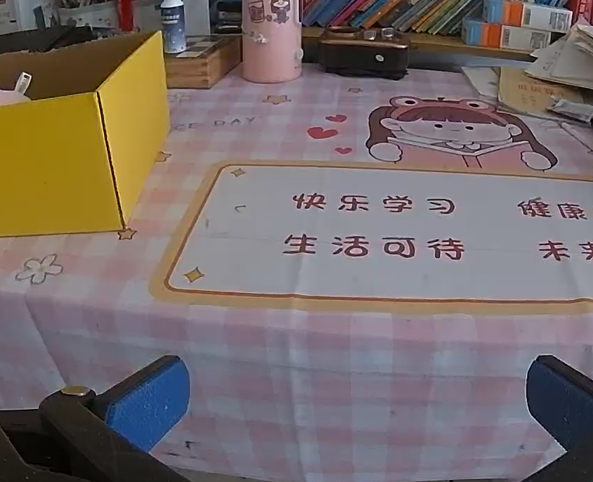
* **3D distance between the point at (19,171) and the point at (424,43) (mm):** 619
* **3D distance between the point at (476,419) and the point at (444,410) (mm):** 26
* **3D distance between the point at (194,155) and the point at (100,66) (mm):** 153
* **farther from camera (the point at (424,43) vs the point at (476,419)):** point at (424,43)
